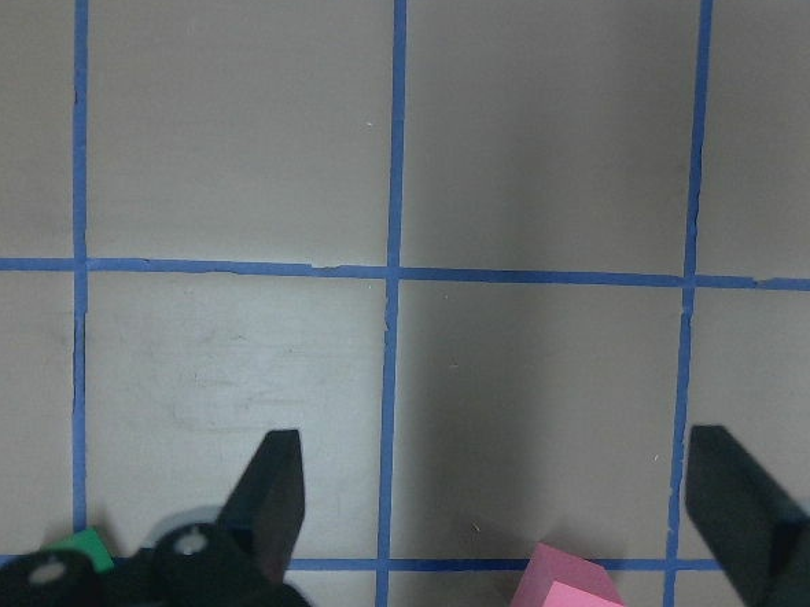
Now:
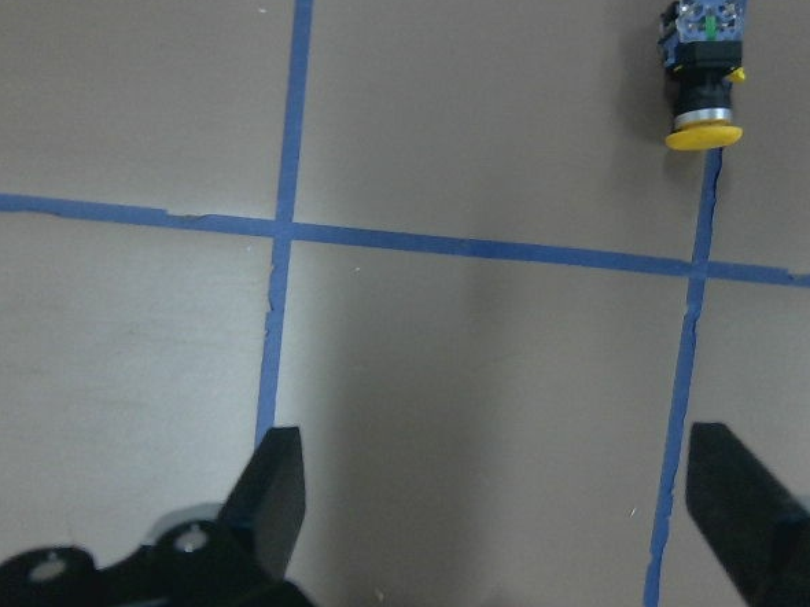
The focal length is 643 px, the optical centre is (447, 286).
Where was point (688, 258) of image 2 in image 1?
[681, 274]
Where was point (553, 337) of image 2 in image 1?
[587, 336]
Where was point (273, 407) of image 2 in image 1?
[393, 398]
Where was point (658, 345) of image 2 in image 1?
[663, 337]
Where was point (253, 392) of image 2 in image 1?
[377, 388]
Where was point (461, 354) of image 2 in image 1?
[523, 353]
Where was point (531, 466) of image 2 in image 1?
[578, 430]
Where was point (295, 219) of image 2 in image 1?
[401, 264]
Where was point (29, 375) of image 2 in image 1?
[221, 386]
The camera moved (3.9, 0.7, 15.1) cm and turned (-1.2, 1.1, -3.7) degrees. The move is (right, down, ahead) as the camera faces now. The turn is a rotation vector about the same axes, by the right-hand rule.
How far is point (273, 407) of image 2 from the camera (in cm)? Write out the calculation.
In image 1: (393, 398)
Lens distortion: small
With the camera's turn undone = (393, 398) rotated by (1.2, -1.1, 3.7) degrees = (374, 380)
Parallax in x = 374 − 273 = 101 px
Pixels from centre = 374 − 447 = -73 px
Depth = (focal length × move right − pixels from centre × move ahead) / parallax = (643 × 3.9 − (-73) × 15.1) / 101 = (2507.7 − (-1102.3)) / 101 = 3610 / 101 = 35.7 cm
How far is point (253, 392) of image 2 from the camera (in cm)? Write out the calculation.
In image 1: (377, 388)
Lens distortion: small
With the camera's turn undone = (377, 388) rotated by (1.2, -1.1, 3.7) degrees = (359, 369)
Parallax in x = 359 − 253 = 106 px
Pixels from centre = 359 − 447 = -88 px
Depth = (focal length × move right − pixels from centre × move ahead) / parallax = (643 × 3.9 − (-88) × 15.1) / 106 = (2507.7 − (-1328.8)) / 106 = 3836.5 / 106 = 36.2 cm
